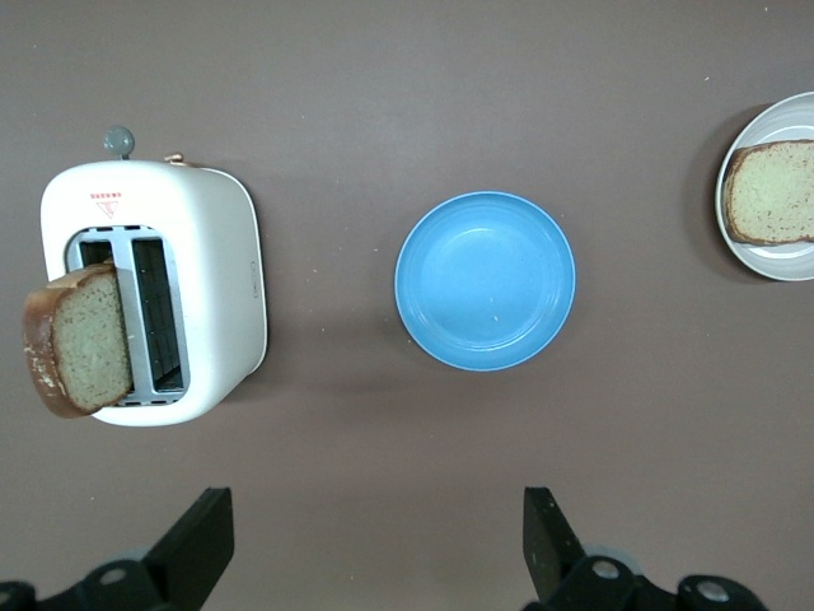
Sharing only one half of the picture, left or right, which half would mostly leave out the toaster?
1. left
2. right
2

If this photo were printed as a transparency, would the toaster appear on the left or right when viewed face-up?
1. right
2. left
2

